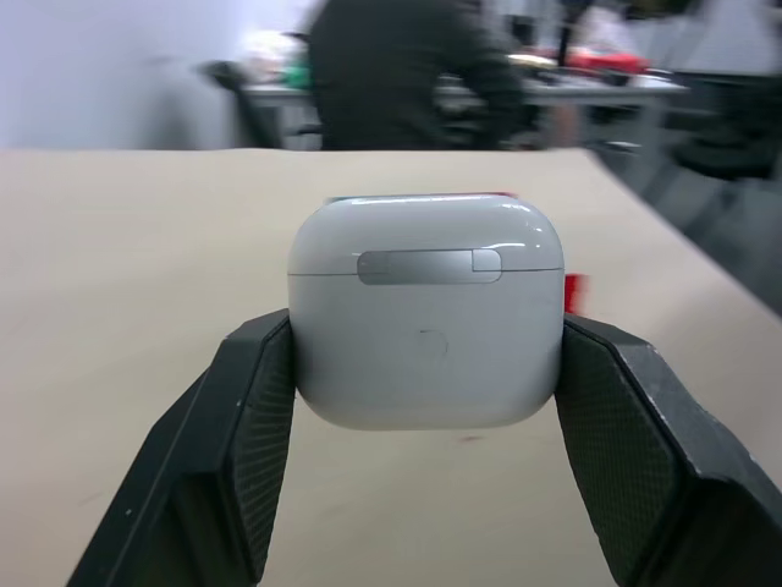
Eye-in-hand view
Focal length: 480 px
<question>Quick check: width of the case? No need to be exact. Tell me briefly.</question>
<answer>Just about 5cm.</answer>
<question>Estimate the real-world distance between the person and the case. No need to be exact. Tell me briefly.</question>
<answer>About 103cm, straight-line.</answer>
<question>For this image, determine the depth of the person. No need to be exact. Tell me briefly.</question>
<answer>It's roughly 100cm from the lens.</answer>
